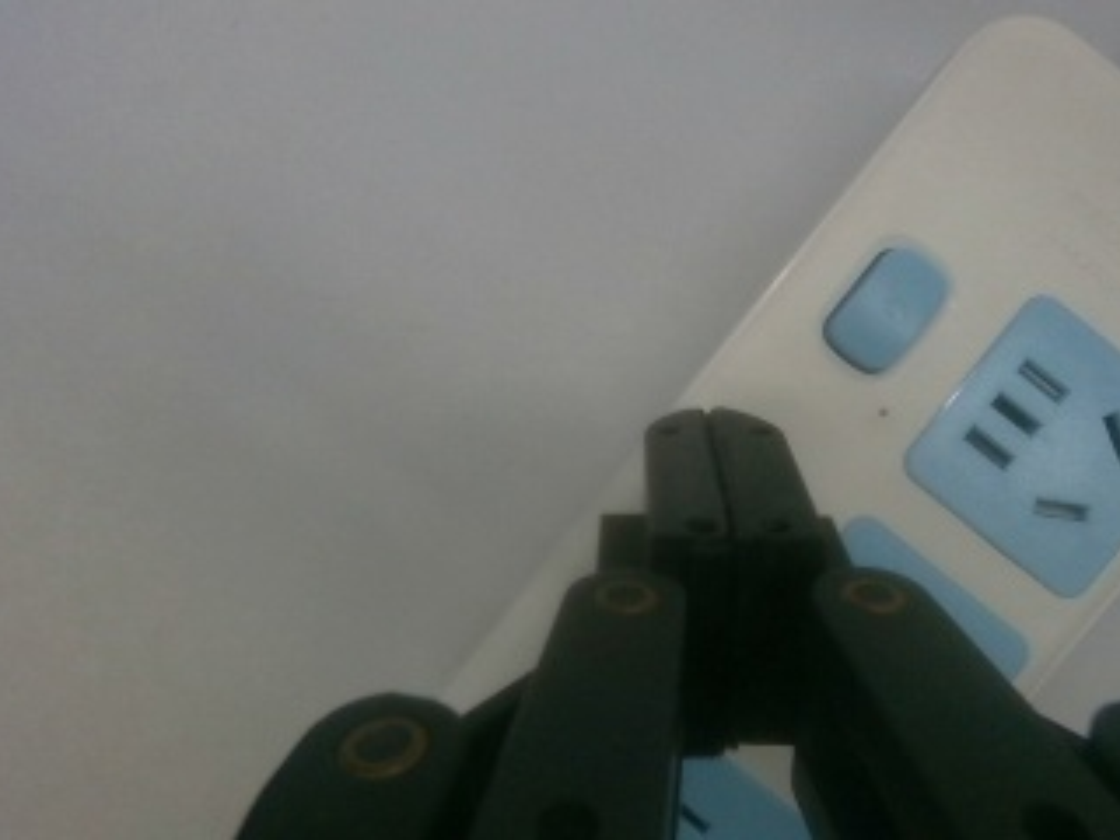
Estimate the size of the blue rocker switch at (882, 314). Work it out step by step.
Physical size ≈ 1.9 cm
Endpoints: (848, 359), (925, 260)
Apparent size = √((925 − 848)² + (359 − 260)²) = 125 px
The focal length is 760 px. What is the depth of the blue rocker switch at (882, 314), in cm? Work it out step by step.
Depth = focal length × physical size / apparent size = 760 × 1.9 / 125 = 11.6 cm
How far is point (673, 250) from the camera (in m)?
0.14
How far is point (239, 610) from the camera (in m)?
0.15
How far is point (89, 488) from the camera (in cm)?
14.9
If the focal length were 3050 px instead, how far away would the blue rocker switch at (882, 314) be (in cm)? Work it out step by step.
Depth = focal length × physical size / apparent size = 3050 × 1.9 / 125 = 46.4 cm
